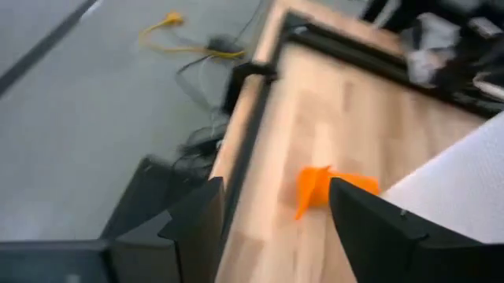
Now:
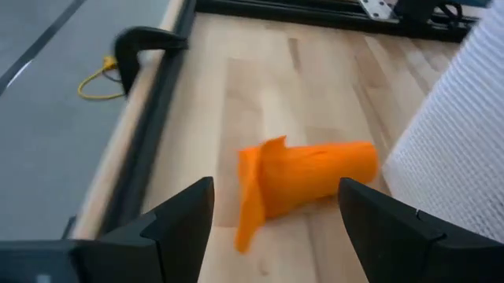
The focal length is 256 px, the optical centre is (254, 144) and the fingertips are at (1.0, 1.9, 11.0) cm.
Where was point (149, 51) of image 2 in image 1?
[250, 75]
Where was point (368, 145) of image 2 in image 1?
[374, 180]
